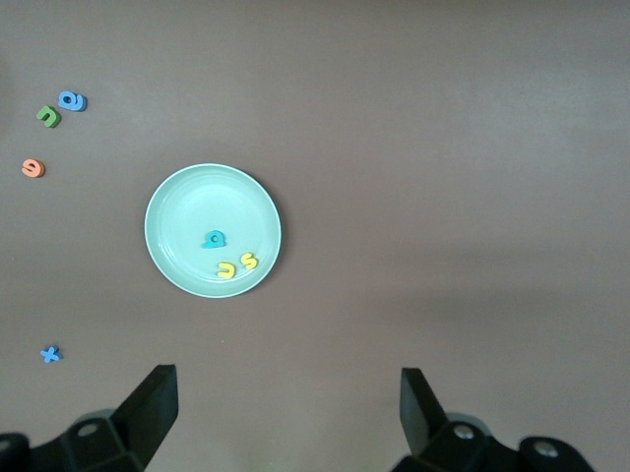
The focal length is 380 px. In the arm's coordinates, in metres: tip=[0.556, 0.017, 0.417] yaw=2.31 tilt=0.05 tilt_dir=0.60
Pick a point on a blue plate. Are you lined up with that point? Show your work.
Blue plate: pixel (207, 202)
Going straight down, the gripper lands at: (309, 232)
Offset right in the picture ≈ -0.150 m
Offset up in the picture ≈ 0.049 m
Picture right, in the arm's axes = (cos(yaw), sin(yaw)) = (cos(2.31), sin(2.31)) = (-0.674, 0.739)
Picture up, in the arm's axes = (-sin(yaw), cos(yaw)) = (-0.739, -0.674)
Move = offset right × picture right + offset up × picture up = -0.150 × (-0.674, 0.739) + 0.049 × (-0.739, -0.674) = (0.065, -0.144) m
Goal = tip + move = (0.556, 0.017) + (0.065, -0.144) = (0.621, -0.127) m
Length of the move = √(0.065² + (-0.144)²) = 0.158 m
Lined up (within 0.02 m)? 0.158 ≥ 0.02, so no
